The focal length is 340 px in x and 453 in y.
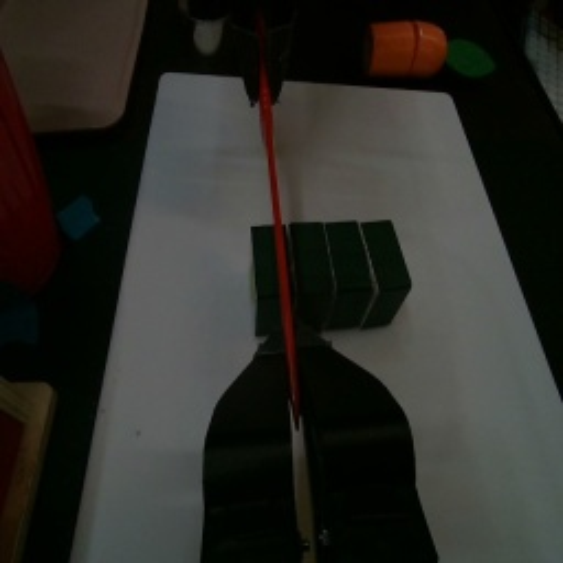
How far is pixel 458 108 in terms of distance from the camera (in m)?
0.309

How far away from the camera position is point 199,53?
31.6 centimetres

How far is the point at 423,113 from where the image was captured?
0.967ft

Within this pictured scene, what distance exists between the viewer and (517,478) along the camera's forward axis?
0.178 m

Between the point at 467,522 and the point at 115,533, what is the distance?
6.71 inches

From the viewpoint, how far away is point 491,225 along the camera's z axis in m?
0.250

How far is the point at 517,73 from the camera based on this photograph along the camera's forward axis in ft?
1.124

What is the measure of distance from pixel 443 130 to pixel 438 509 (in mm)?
226

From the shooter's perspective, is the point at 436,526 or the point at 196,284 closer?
the point at 436,526

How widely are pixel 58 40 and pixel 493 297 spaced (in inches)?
15.30

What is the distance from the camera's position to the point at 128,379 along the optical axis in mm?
185

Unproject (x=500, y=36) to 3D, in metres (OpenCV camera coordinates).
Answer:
(0.241, -0.205, 0.373)

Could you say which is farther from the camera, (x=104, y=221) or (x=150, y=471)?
(x=104, y=221)

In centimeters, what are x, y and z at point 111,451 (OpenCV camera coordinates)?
(-8.7, 6.4, 16.9)

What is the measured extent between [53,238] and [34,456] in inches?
3.80

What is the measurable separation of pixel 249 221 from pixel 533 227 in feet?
0.698

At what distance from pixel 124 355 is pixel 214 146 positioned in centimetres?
13.6

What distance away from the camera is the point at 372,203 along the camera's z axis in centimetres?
25.1

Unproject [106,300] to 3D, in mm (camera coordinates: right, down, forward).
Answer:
(-108, 8, 207)

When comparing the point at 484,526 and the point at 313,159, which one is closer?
the point at 484,526

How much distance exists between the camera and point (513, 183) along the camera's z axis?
0.272 meters
